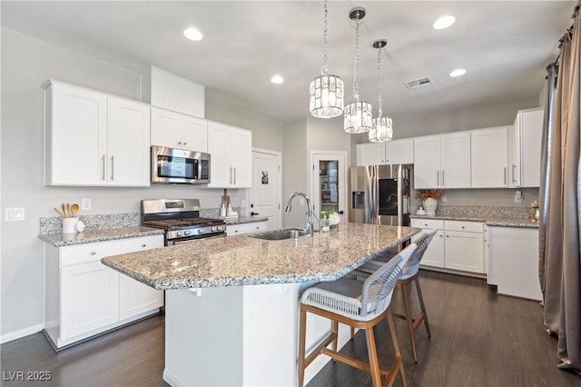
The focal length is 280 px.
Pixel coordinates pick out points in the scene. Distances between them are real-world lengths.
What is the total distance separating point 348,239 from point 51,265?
102 inches

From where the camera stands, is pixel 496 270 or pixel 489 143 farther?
pixel 489 143

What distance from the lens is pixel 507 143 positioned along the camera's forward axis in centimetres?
405

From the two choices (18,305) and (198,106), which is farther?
(198,106)

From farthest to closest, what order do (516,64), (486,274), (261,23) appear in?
1. (486,274)
2. (516,64)
3. (261,23)

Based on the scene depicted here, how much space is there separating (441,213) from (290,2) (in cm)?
421

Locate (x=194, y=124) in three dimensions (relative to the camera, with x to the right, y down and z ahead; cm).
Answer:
(-123, -88, 354)

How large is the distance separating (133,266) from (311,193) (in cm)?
401

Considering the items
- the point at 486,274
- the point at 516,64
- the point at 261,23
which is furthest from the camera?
the point at 486,274

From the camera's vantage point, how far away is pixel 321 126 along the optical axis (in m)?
5.27

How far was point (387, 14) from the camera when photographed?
7.29 feet

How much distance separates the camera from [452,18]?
89.7 inches

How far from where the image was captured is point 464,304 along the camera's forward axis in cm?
314

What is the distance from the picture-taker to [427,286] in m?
3.74

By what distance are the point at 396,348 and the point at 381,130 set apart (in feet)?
6.25

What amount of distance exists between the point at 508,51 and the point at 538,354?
9.16 ft

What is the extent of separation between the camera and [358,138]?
5590 millimetres

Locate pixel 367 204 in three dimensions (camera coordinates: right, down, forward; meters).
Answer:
(1.37, 0.20, 4.93)

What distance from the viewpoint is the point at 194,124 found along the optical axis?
3.54 m

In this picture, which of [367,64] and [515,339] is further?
[367,64]

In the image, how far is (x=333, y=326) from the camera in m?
2.08

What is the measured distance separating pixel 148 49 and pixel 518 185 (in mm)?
4718

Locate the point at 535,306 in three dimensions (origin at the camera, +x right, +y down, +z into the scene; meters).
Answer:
(2.76, 1.28, 3.11)
